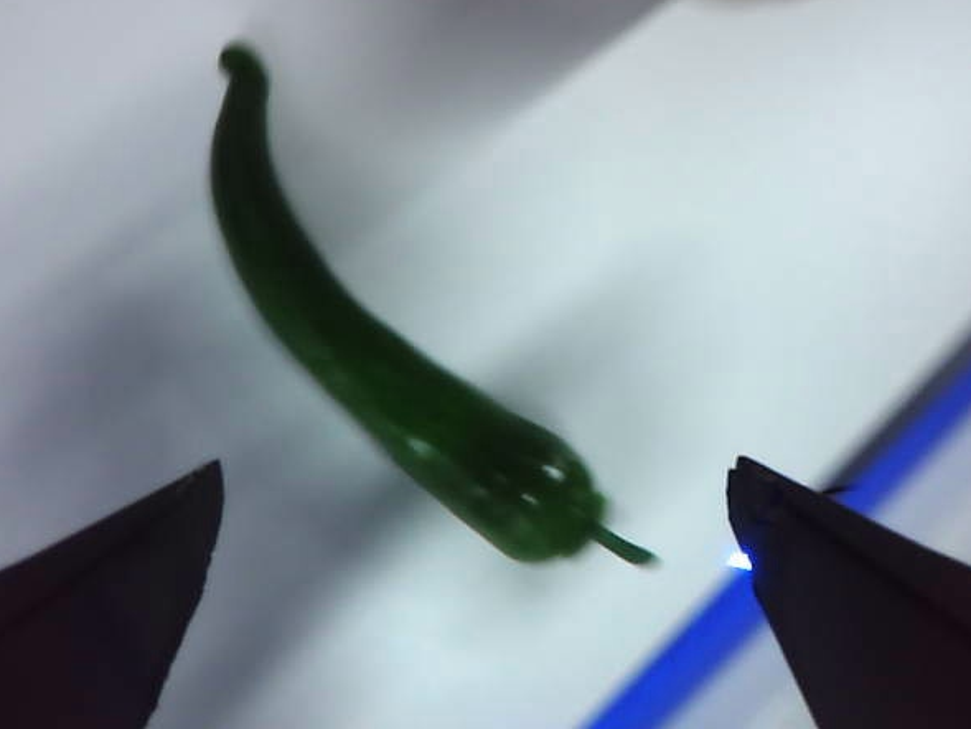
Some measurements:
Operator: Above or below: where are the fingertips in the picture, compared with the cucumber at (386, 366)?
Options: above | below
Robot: below
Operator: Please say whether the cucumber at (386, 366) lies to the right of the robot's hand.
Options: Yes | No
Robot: No
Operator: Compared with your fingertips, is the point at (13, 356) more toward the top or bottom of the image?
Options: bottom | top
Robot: top
